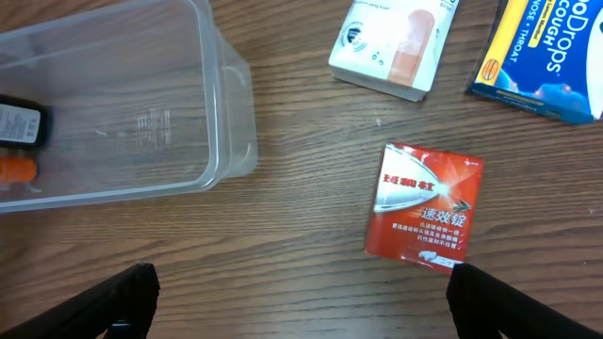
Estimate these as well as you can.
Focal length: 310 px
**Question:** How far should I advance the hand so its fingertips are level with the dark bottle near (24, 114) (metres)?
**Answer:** Roughly 0.234 metres

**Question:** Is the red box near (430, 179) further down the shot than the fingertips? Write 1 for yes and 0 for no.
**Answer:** 0

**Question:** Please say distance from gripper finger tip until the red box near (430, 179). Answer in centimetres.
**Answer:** Roughly 16.4 centimetres

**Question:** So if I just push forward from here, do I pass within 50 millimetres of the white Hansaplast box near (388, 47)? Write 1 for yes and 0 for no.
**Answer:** 0

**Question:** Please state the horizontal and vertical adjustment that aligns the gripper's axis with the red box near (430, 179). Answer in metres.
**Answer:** 0.096 metres to the right and 0.029 metres down

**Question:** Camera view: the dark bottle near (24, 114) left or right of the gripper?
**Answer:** Left

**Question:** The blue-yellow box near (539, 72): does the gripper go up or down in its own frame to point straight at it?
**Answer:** Up

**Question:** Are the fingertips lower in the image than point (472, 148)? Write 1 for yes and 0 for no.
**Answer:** 1

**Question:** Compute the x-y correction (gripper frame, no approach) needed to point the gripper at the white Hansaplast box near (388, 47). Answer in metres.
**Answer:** 0.065 metres to the right and 0.059 metres up

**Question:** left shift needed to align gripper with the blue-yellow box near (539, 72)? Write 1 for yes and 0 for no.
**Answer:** 0

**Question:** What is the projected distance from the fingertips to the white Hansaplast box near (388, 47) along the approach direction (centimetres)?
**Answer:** Roughly 17.0 centimetres

